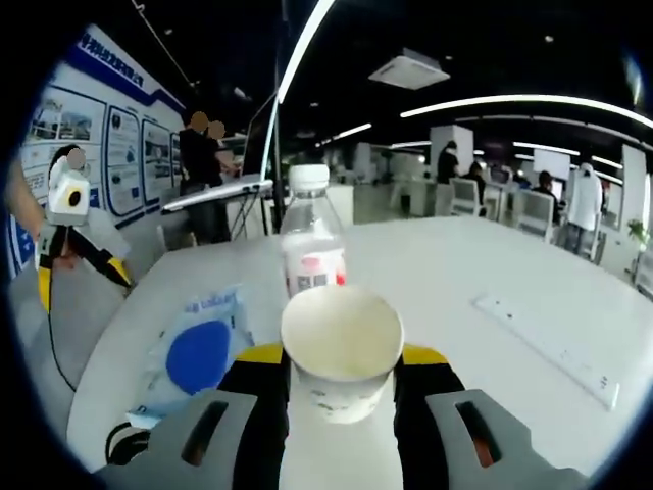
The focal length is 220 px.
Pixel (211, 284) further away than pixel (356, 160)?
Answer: Nope.
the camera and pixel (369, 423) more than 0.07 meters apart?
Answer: Yep.
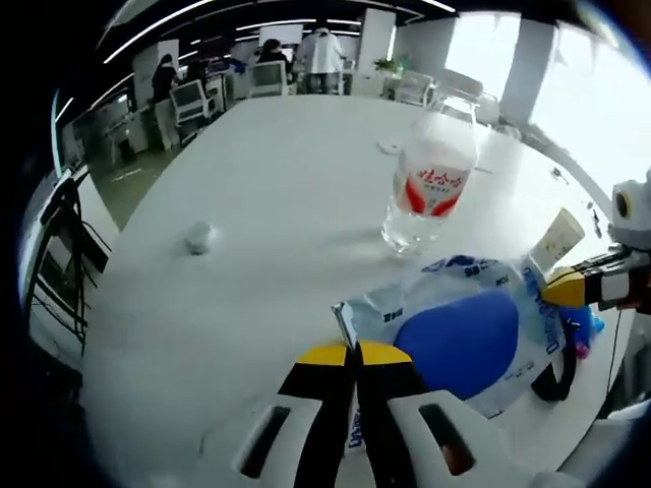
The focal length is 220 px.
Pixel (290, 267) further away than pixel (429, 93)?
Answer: Nope.
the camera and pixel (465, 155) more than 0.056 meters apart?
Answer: Yep.
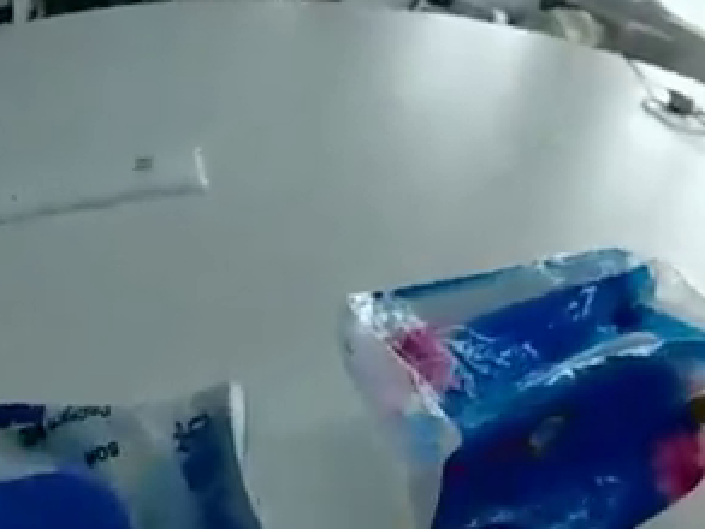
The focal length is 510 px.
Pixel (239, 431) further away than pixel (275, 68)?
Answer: Nope.
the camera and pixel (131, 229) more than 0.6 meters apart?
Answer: Nope.
